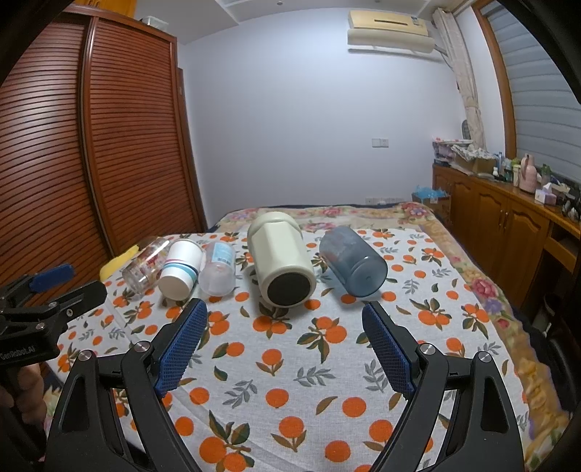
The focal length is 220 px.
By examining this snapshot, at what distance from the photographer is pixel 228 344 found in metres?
0.230

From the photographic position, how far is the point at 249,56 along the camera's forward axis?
1.695 m

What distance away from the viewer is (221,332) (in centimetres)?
24.8

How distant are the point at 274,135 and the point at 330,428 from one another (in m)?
2.266

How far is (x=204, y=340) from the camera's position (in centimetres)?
23.7

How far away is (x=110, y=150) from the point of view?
69.6 cm

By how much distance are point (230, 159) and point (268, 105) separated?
27.83 inches

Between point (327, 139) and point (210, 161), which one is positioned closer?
point (327, 139)

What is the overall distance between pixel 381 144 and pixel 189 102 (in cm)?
210.0

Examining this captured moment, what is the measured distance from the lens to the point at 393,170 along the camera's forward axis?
6.497ft

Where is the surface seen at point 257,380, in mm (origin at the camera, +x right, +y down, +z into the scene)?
(-26, 135, 185)

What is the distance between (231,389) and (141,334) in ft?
0.523

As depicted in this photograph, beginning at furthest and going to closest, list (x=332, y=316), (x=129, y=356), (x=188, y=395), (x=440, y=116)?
(x=440, y=116) > (x=332, y=316) > (x=188, y=395) > (x=129, y=356)

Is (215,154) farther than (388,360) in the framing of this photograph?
Yes

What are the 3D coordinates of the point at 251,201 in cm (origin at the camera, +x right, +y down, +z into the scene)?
(-35.3, -42.6, 239.3)

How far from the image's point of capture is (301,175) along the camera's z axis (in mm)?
2183

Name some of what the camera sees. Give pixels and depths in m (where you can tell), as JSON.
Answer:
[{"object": "flask", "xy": [281, 260], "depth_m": 0.257}, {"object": "paper cup", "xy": [180, 269], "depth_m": 0.300}, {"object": "blue tumbler", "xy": [354, 265], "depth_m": 0.264}, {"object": "clear plastic cup", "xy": [218, 269]}]

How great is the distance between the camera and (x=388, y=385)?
15.8 centimetres
